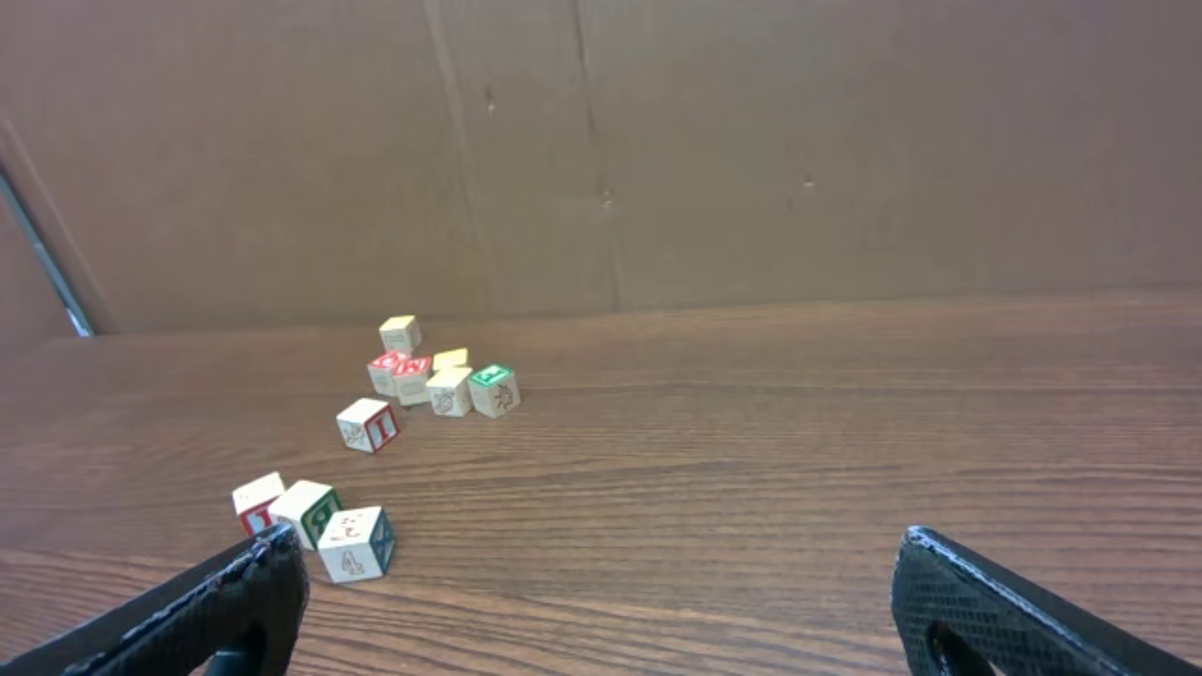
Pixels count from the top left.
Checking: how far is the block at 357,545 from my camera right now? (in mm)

About 343 mm.

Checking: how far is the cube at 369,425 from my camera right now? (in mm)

About 470 mm.

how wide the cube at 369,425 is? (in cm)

About 4.5 cm.

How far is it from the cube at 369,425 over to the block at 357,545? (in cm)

About 14.2 cm.

